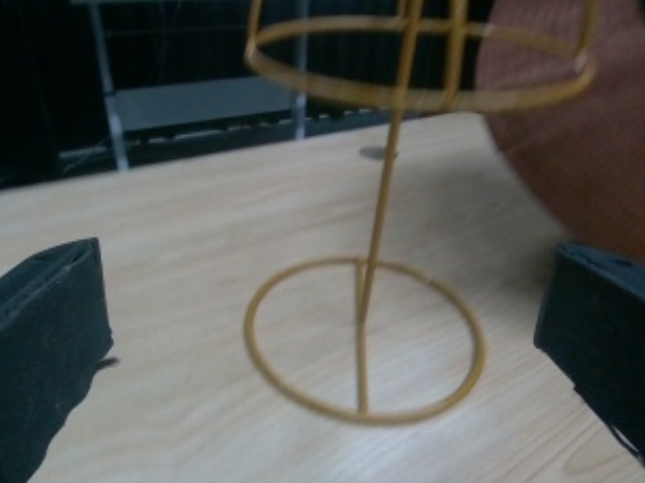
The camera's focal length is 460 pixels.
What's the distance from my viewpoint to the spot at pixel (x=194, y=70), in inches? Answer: Roughly 75.6 in from the viewpoint.
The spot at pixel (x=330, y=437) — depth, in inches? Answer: Its depth is about 9.7 in.
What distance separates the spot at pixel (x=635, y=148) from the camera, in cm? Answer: The depth is 27.7 cm.
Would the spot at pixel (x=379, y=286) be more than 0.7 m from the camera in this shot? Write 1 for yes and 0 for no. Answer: 0
